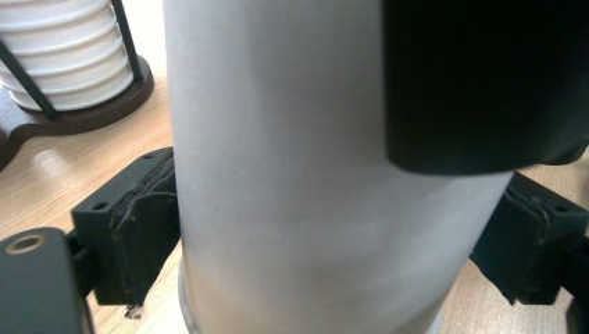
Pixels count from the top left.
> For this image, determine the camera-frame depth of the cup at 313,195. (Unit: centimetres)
5.3 cm.
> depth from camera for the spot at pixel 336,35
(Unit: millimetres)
41 mm from the camera.
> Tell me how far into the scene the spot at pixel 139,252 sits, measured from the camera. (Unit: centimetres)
Around 7.1 cm.
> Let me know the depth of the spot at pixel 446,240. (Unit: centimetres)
Somewhere near 6.1 cm.
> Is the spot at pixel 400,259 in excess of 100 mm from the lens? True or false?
false
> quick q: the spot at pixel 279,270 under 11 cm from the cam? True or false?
true
